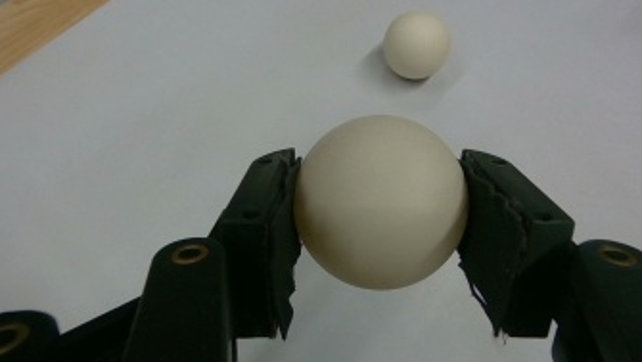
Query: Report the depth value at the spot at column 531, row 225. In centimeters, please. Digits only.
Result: 6.8
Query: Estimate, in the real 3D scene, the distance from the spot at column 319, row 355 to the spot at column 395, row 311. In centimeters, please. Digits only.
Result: 4.2
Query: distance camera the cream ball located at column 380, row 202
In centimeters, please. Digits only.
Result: 7.8
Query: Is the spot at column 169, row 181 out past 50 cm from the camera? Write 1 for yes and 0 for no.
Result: 0
